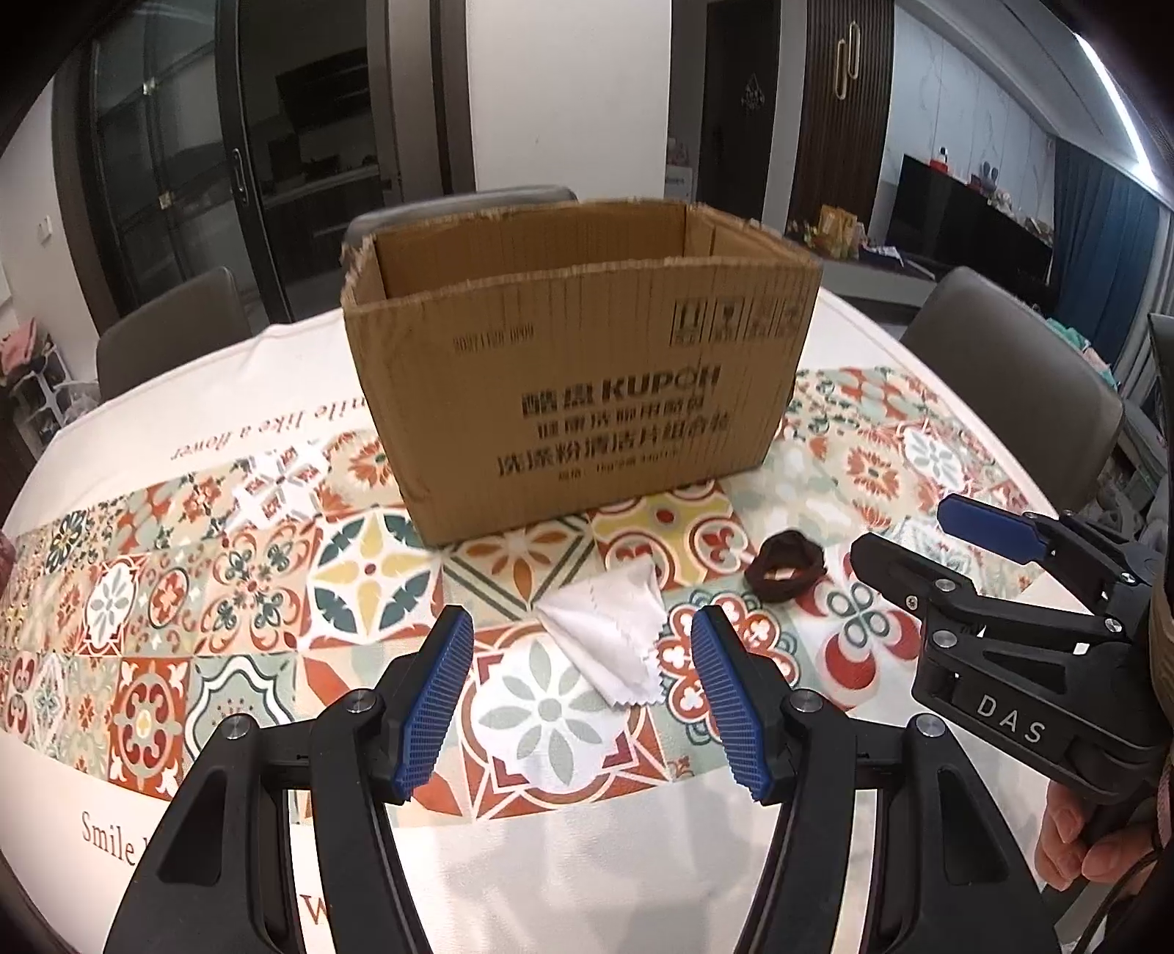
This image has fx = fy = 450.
object width the white cloth at <606, 637> (centimetres)	5
camera depth of the open cardboard box at <580, 382> (centimetres)	20
3D distance between the open cardboard box at <580, 382> and the white cloth at <606, 637> (centimetres)	12
sensor-to-white cloth at <606, 637> distance (centimetres)	20
